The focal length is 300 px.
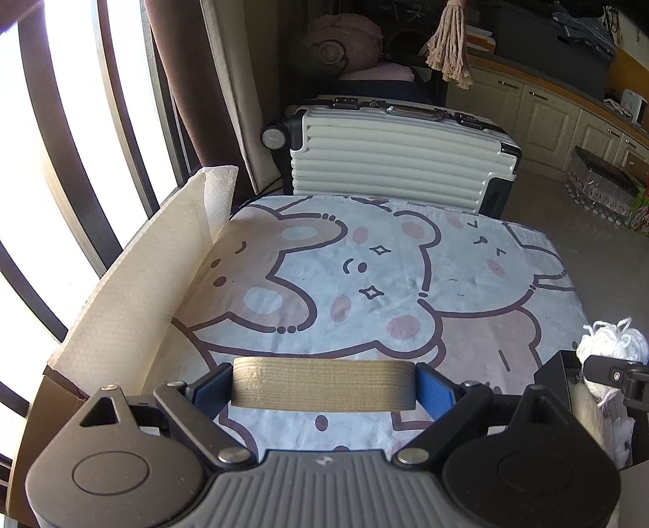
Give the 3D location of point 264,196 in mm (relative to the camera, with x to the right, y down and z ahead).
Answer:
(-131, -220, 640)

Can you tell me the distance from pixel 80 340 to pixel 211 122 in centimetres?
43.6

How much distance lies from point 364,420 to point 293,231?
1.197ft

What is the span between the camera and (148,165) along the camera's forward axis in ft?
1.55

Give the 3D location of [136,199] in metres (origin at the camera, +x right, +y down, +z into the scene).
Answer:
(-0.349, -0.180, 0.468)

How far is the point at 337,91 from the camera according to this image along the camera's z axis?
649 millimetres

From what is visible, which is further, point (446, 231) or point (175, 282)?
point (446, 231)

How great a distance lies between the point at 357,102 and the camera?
548 millimetres

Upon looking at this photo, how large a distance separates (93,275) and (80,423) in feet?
1.47

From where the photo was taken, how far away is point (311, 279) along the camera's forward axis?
0.47 meters

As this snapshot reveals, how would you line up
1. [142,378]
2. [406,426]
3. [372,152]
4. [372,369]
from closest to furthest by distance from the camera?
[372,369]
[406,426]
[142,378]
[372,152]

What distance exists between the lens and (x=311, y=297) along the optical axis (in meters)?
0.45

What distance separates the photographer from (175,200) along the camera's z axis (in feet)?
1.34

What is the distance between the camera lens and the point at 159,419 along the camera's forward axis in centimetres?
8.3

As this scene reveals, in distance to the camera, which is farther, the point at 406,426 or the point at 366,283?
the point at 366,283

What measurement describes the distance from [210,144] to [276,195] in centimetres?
19.6

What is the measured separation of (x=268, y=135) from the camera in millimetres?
533

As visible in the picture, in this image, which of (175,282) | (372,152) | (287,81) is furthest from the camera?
(287,81)

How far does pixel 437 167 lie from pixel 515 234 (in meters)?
0.22

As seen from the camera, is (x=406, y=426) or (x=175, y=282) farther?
(x=175, y=282)

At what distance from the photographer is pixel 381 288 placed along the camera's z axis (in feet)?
1.51

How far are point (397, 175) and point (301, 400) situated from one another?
558mm

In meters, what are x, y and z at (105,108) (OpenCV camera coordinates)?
(-0.356, -0.307, 0.325)
